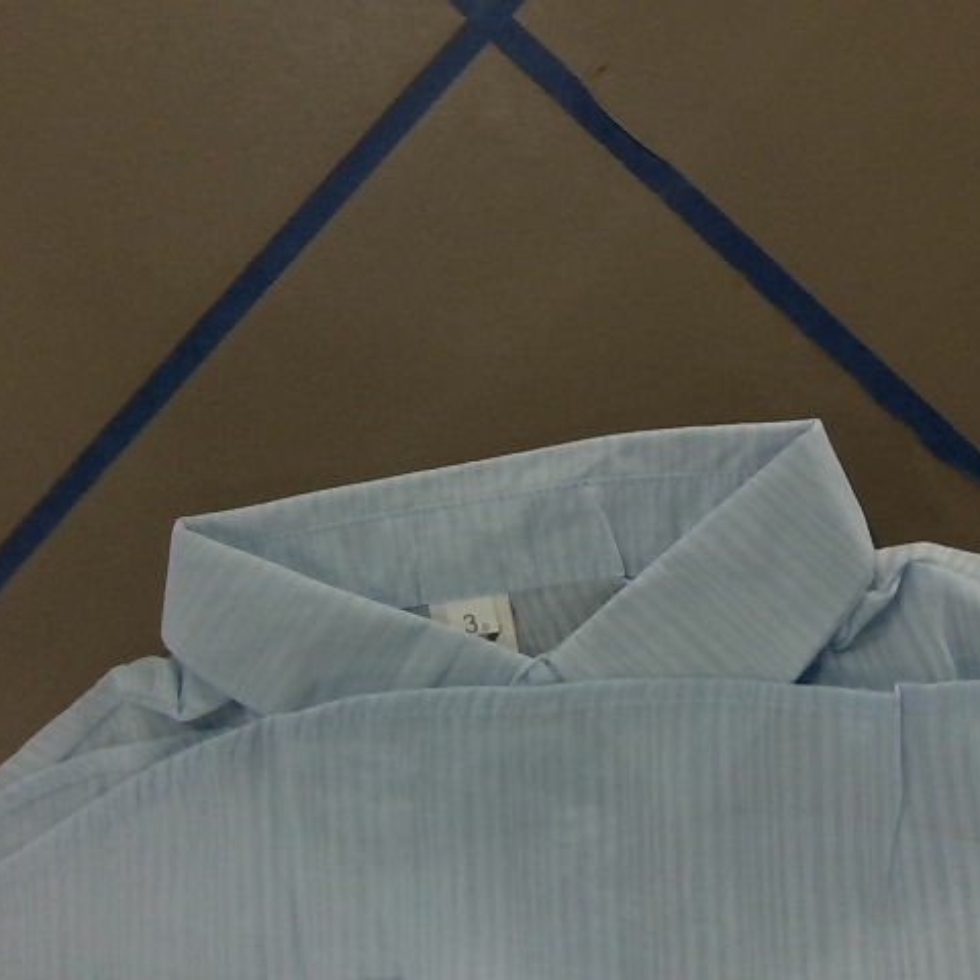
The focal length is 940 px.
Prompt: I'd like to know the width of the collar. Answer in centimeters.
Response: Approx. 6.9 centimetres.

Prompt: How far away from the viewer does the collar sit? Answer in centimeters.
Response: Approx. 27.7 centimetres.

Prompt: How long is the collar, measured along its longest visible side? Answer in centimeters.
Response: Approx. 21.7 centimetres.

